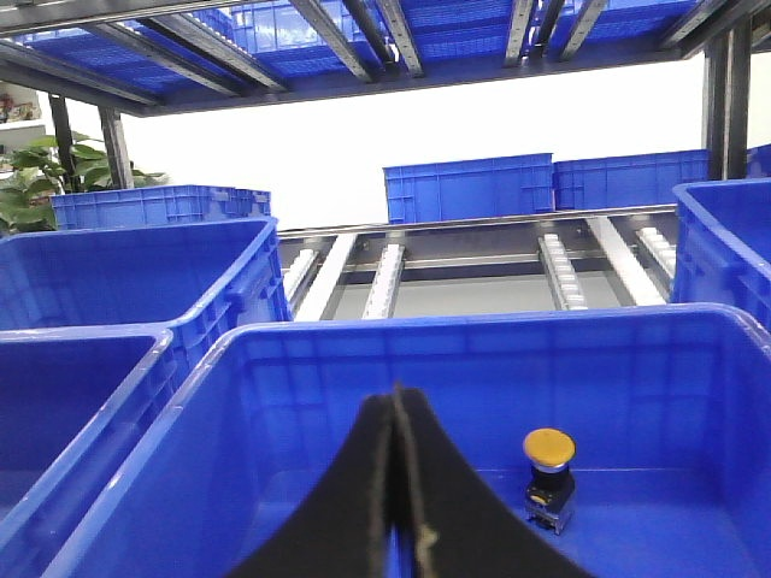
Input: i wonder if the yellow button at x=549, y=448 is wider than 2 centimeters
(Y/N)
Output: Y
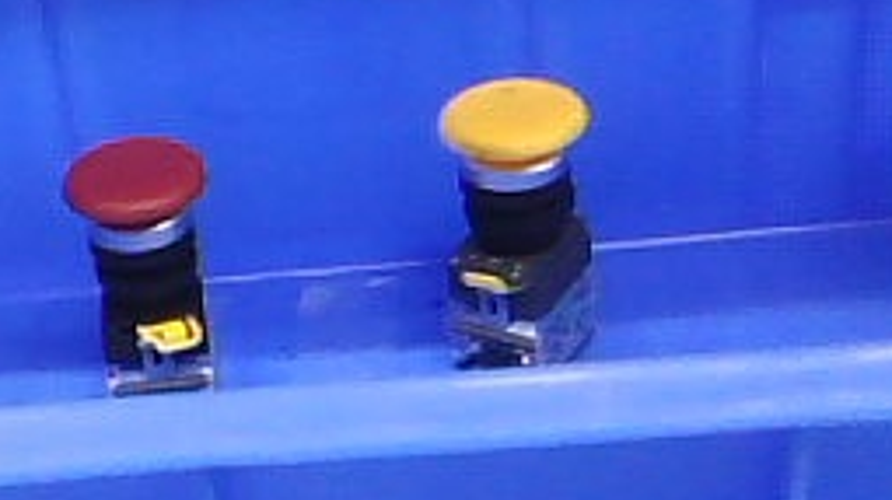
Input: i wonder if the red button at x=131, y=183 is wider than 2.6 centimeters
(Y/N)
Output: Y
